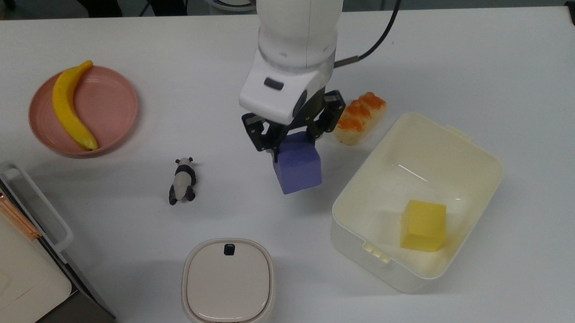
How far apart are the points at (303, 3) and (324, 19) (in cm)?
3.2
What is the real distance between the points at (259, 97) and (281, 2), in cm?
10.7
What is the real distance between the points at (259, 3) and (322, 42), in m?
0.074
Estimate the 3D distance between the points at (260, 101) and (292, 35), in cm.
7.9
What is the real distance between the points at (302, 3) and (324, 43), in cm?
6.9
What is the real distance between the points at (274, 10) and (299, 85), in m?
0.087
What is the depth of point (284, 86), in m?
0.548
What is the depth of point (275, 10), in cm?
48.6
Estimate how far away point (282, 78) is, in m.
0.550
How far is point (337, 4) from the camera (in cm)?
49.2
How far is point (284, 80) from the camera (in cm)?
54.9
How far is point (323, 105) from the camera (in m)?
0.670
